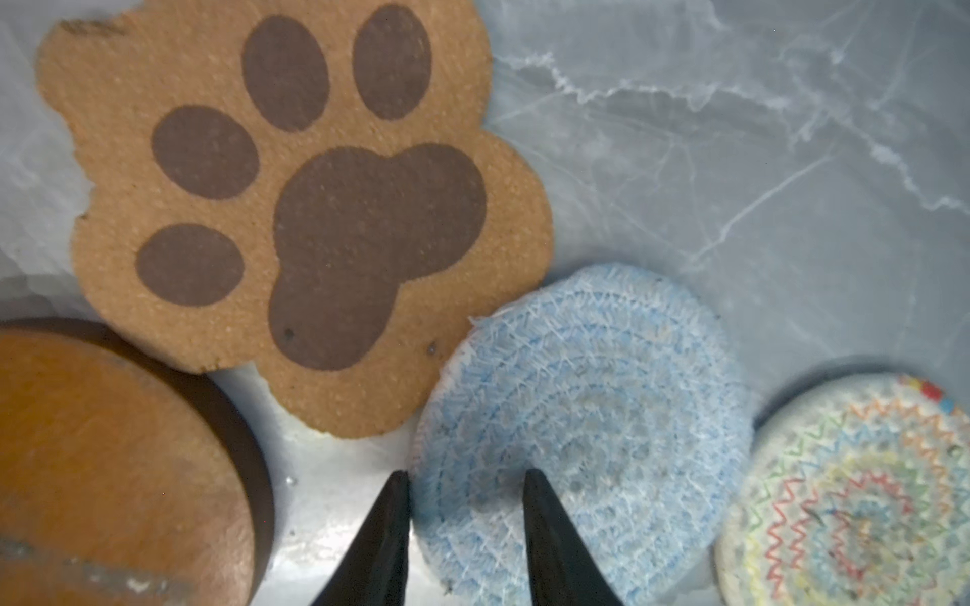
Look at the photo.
(1) Is the target, the brown paw-shaped coaster seen at <314, 215>, left or right of where the fingers are? Reply in plain English.
Solution: The answer is left.
(2) relative position of the scuffed brown disc coaster seen at <133, 524> wrt fingertips in gripper coords
Reply in plain English.
Solution: The scuffed brown disc coaster seen at <133, 524> is 8.6 centimetres to the left, 0.1 centimetres down and 0.8 centimetres back.
(3) In image space from the wrist cam, does the gripper go up or down toward the brown paw-shaped coaster seen at <314, 215>? Reply in plain English.
Solution: The gripper should go up.
(4) How deep is the brown paw-shaped coaster seen at <314, 215> relative to the fingertips, in the gripper's pointing direction? Reply in plain English.
Solution: 2.6 centimetres.
